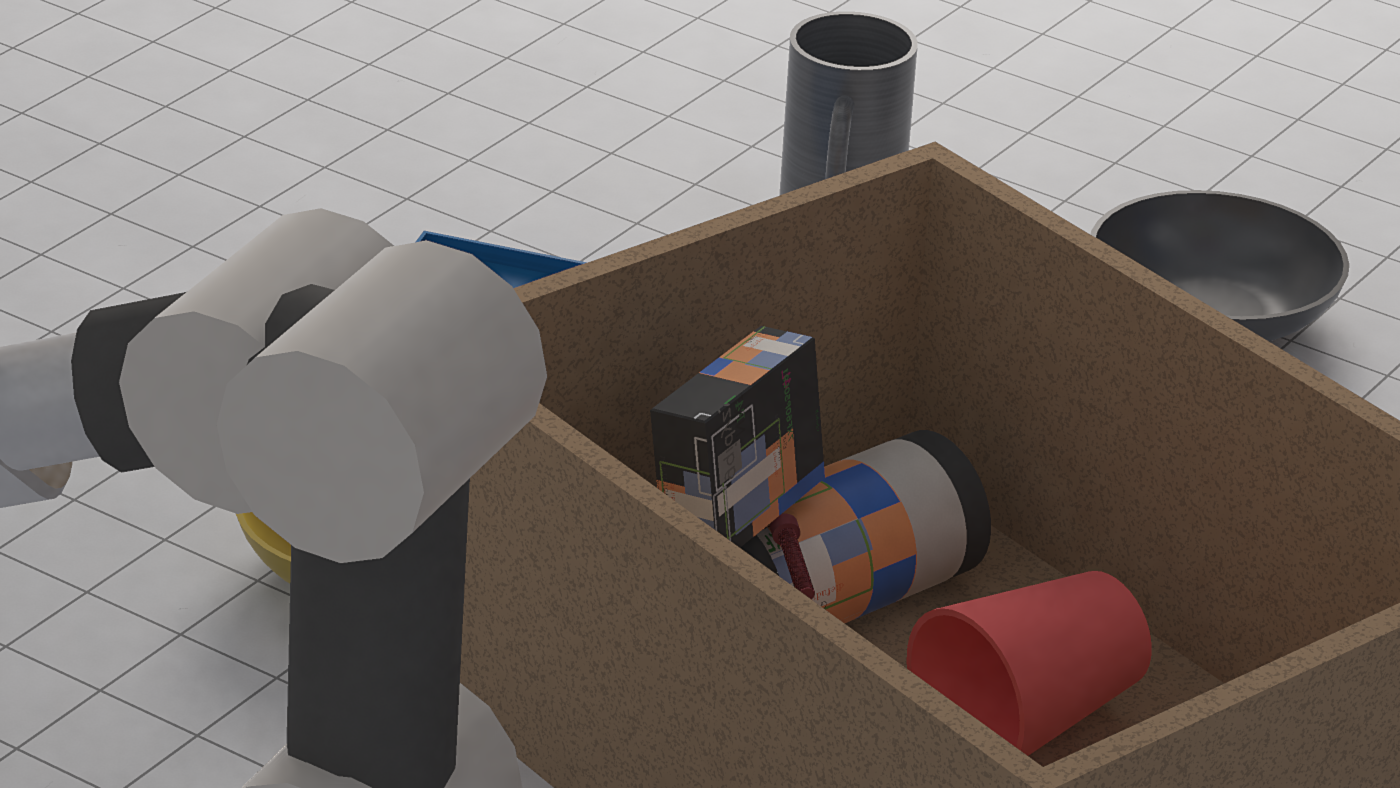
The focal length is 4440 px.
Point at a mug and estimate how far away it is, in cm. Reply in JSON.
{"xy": [846, 95], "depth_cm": 224.5}
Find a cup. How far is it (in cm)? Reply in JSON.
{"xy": [1034, 654], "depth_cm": 186.9}
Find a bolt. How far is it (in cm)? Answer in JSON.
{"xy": [792, 552], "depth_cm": 191.3}
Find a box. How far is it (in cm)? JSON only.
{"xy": [743, 434], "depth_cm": 188.8}
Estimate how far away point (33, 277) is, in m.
2.229
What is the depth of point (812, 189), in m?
1.993
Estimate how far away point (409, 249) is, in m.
1.576
